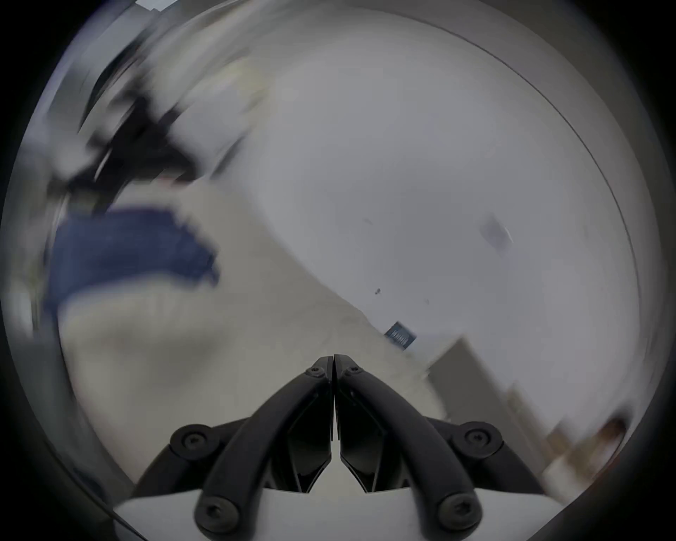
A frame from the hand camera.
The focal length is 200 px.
> Find the depth of the surface at x=233, y=369. Write numbers in words.
Thirty-eight centimetres.
> I need to know which is nearer the camera, the surface at x=315, y=174 or the surface at x=292, y=321.
The surface at x=292, y=321.
> From the camera, how far is the surface at x=296, y=125? Write numbers in words.
One hundred twenty-two centimetres.
> the depth at the surface at x=250, y=242? Write numbers in words.
Ninety-seven centimetres.
